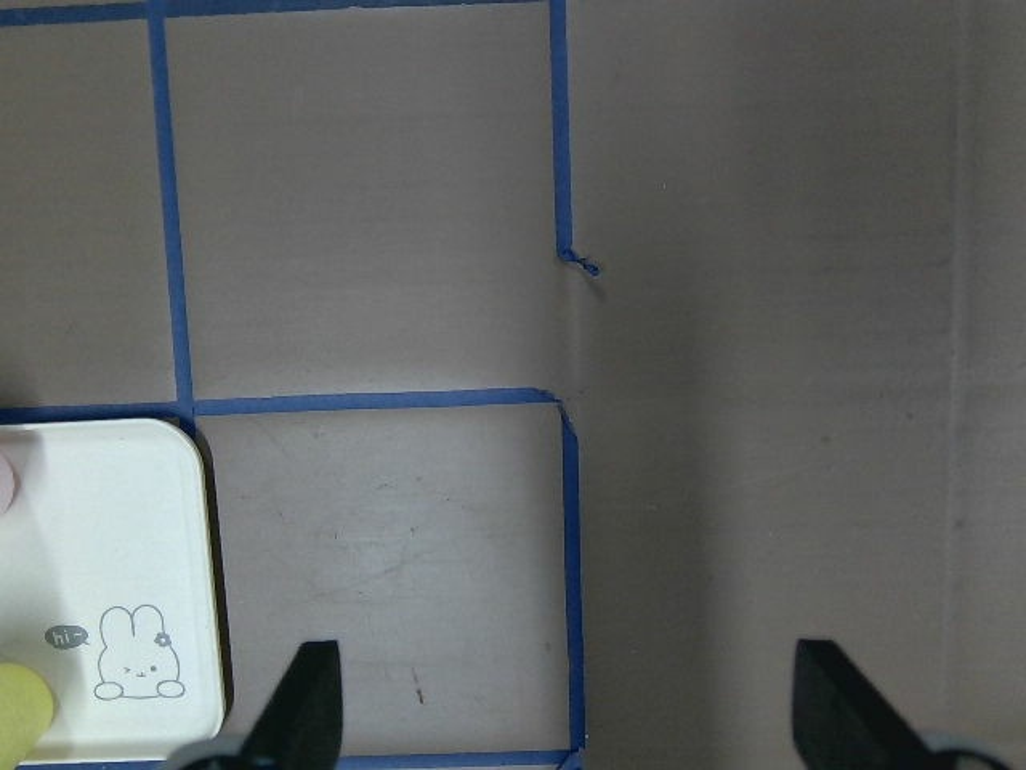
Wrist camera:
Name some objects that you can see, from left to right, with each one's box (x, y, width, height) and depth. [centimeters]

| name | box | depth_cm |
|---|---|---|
| yellow round object | [0, 664, 55, 106] | 45.6 |
| pink round object | [0, 454, 16, 61] | 45.9 |
| white rectangular tray | [0, 419, 224, 345] | 47.6 |

